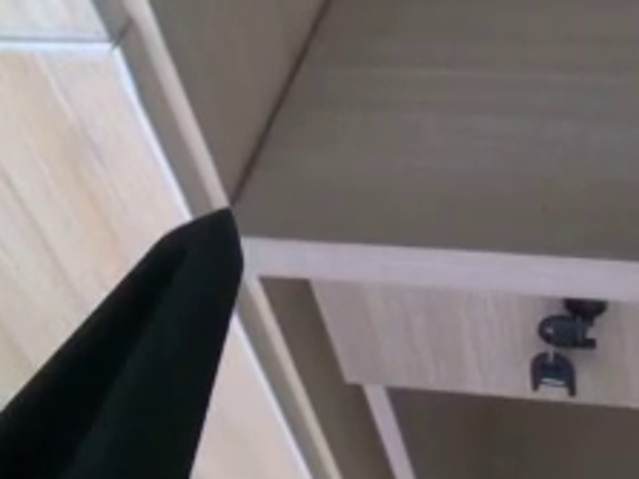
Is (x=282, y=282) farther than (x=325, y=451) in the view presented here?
No

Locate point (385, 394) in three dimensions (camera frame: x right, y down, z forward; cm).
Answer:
(4.3, 9.8, 59.0)

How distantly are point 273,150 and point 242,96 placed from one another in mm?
33

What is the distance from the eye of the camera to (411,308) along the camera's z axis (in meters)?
0.49

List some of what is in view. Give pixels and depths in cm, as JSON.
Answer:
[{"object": "black handle", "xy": [560, 345], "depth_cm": 45.6}]

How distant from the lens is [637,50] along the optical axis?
49.9cm

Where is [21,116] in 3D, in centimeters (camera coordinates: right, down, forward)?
(-12.6, -5.2, 44.4)

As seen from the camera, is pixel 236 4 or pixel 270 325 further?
pixel 270 325

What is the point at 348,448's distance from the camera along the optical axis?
65.4cm

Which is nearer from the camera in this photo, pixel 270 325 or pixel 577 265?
pixel 577 265

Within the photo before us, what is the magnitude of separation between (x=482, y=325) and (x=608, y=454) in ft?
1.73

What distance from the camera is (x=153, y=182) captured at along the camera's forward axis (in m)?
0.45

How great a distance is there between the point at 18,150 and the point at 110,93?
2.68 inches

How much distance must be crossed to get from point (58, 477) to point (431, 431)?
635 millimetres

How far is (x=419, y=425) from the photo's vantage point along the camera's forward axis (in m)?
0.67

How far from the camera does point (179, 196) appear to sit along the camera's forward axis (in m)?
0.46

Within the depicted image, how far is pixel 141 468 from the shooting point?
0.328 ft

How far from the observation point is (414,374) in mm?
535
